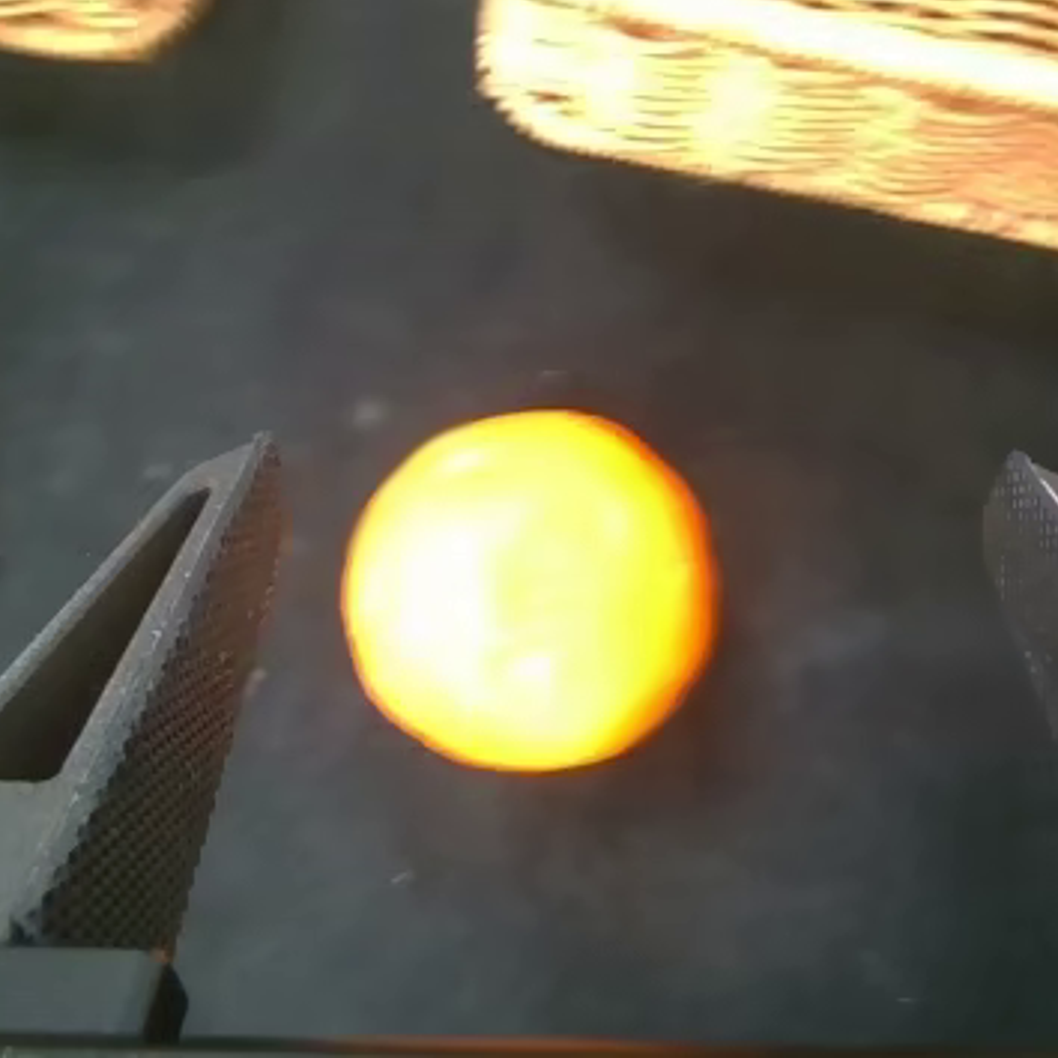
**Question:** Please report the distance between the lens and the orange. Answer in cm.
**Answer:** ~16.7 cm

**Question:** Teleop here, how wide is the orange so I can set the jaws in cm?
**Answer:** ~6.9 cm

